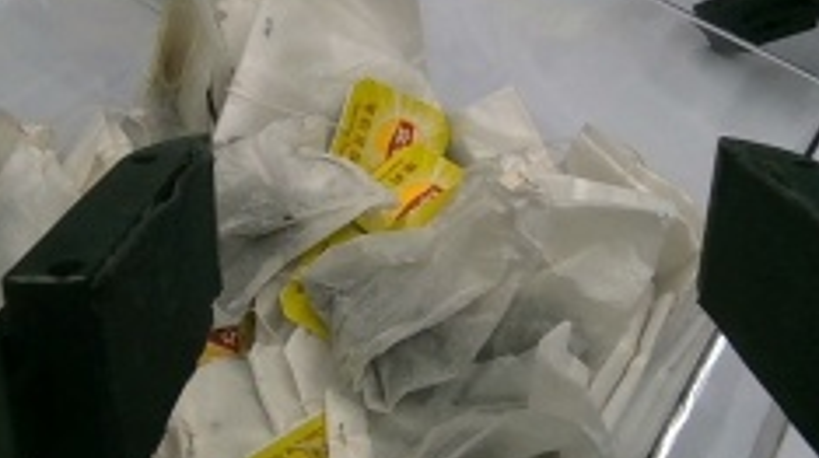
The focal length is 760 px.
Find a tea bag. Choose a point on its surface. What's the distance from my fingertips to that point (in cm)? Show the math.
Where the fingertips would meet: at (453, 194), depth ≈ 11.4 cm
Tea bag: at (292, 190), depth ≈ 16.7 cm
Ahead = object depth − fingertip depth = 16.7 − 11.4 = 5.3 cm
Right of the fingertips ≈ -3.1 cm
Down from the fingertips ≈ 0.3 cm
Distance = √(ahead² + right² + down²) = √(5.3² + (-3.1)² + 0.3²) = 6.1 cm
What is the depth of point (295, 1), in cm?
19.6
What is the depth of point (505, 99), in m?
0.204
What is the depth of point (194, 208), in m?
0.092
